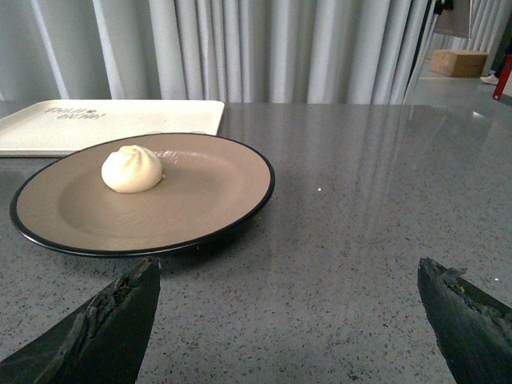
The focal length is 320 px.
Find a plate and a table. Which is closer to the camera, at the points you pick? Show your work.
Plate: at (200, 201), depth: about 31.0 cm
Table: at (360, 201), depth: about 35.6 cm
Compare the depths: 31.0 < 35.6
Answer: plate
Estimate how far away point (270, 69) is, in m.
0.71
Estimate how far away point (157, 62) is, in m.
0.68
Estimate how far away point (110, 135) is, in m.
0.52
